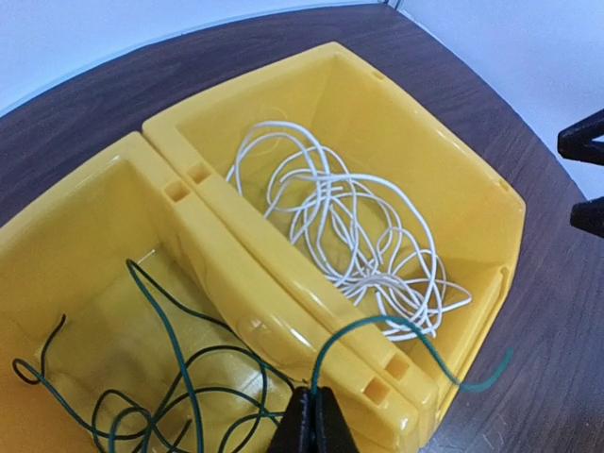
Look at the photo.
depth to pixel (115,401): 5 in
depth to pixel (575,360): 8 in
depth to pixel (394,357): 4 in
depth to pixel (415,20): 17 in
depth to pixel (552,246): 10 in
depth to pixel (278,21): 11 in
